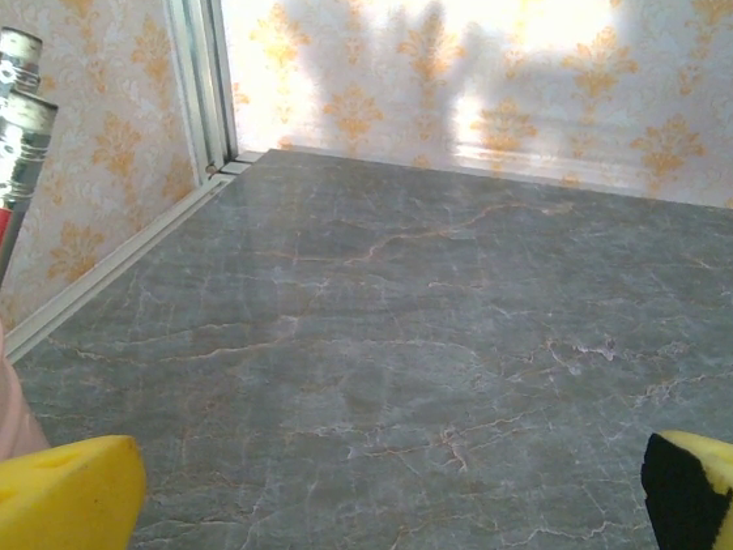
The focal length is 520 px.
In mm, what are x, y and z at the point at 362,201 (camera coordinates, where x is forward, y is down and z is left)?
(419, -60, 3)

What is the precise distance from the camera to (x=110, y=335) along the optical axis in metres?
0.283

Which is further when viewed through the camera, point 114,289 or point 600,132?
point 600,132

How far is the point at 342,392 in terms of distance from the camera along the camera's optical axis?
25.0 cm

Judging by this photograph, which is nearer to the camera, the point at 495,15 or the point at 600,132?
the point at 495,15

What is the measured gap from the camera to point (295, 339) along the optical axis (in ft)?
0.923

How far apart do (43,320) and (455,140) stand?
1.188ft

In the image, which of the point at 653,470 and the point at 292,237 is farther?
the point at 292,237

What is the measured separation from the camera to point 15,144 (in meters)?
0.086

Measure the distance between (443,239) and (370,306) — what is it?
0.311 ft

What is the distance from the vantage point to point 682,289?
325 mm

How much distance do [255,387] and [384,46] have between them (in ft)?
1.099

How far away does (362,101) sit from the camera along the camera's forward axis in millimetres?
487

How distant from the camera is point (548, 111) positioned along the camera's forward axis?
446 millimetres

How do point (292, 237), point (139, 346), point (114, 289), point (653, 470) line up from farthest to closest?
point (292, 237) → point (114, 289) → point (139, 346) → point (653, 470)

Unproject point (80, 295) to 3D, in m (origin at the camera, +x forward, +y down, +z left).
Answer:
(0.325, 0.013, 0.179)

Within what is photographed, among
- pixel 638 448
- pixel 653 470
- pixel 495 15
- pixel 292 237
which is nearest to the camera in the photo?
pixel 653 470

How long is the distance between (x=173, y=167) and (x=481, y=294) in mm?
323

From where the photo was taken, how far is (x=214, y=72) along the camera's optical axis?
0.490 meters

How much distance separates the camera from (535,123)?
45.5 centimetres

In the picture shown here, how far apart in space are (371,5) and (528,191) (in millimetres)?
209

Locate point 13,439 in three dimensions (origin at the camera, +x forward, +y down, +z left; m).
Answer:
(0.108, 0.034, 0.073)

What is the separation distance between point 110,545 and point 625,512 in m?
0.189
